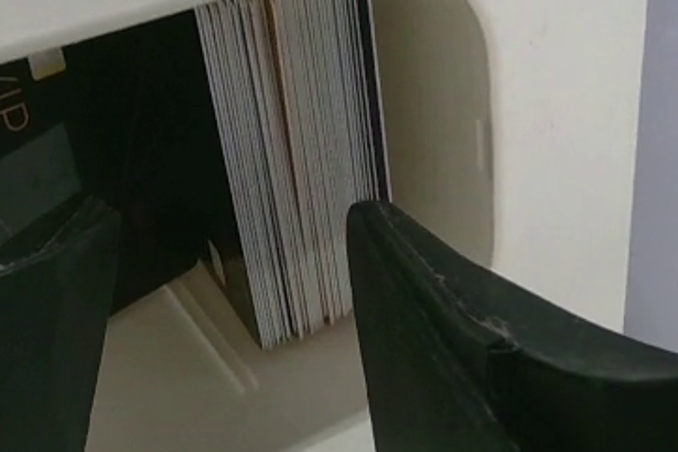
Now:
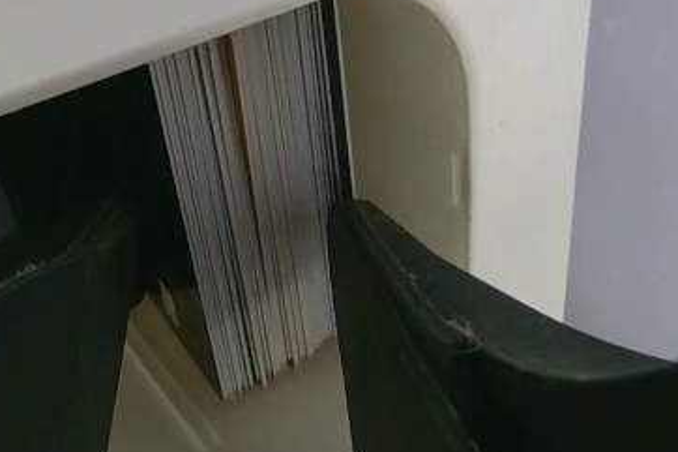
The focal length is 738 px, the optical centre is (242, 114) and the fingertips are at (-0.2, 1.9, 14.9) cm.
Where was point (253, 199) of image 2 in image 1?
[291, 156]
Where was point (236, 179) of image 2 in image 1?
[275, 133]
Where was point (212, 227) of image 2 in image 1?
[253, 182]
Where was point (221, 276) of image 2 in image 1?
[262, 230]
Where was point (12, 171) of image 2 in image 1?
[76, 120]
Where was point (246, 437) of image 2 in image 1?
[282, 381]
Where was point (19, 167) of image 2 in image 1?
[83, 118]
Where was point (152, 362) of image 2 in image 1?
[196, 312]
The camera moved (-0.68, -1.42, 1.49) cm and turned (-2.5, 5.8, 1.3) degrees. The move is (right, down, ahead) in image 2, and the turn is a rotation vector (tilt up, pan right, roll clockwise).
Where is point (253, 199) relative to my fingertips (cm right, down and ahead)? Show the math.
Match in image 1: (291, 156)
Lens distortion: small
With the camera's turn undone = (291, 156) rotated by (2.5, -5.8, -1.3) degrees = (217, 123)
Shift in y = 123 − 199 = -76 px
Pixels from centre = 123 − 114 = 9 px
Depth = (focal length × move down − pixels from centre × move ahead) / shift = (738 × (-1.42) − 9 × 1.49) / (-76) = (-1047.96 − 13.41) / (-76) = -1061.37 / (-76) = 14.0 cm
Right of the camera = (x − centre x) × depth / focal length = (253 − 242) × 14.0 / 738 = 0.2 cm
Down from the camera = (y − centre y) × depth / focal length = (199 − 114) × 14.0 / 738 = 1.6 cm
Offset = (right, down, depth) − fingertips = (0.2, 1.6, 14.0) − (-0.2, 1.9, 14.9) = (0.4, -0.3, -0.9) cm
Would closing now pinch that exact spot? yes
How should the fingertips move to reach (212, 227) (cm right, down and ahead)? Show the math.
Match in image 1: (253, 182)
Lens distortion: small
With the camera's turn undone = (253, 182) rotated by (2.5, -5.8, -1.3) degrees = (179, 150)
Shift in y = 150 − 227 = -77 px
Pixels from centre = 150 − 114 = 36 px
Depth = (focal length × move down − pixels from centre × move ahead) / shift = (738 × (-1.42) − 36 × 1.49) / (-77) = (-1047.96 − 53.64) / (-77) = -1101.6 / (-77) = 14.3 cm
Right of the camera = (x − centre x) × depth / focal length = (212 − 242) × 14.3 / 738 = -0.6 cm
Down from the camera = (y − centre y) × depth / focal length = (227 − 114) × 14.3 / 738 = 2.2 cm
Offset = (right, down, depth) − fingertips = (-0.6, 2.2, 14.3) − (-0.2, 1.9, 14.9) = (-0.4, 0.3, -0.6) cm
Would closing now pinch that exact spot? yes
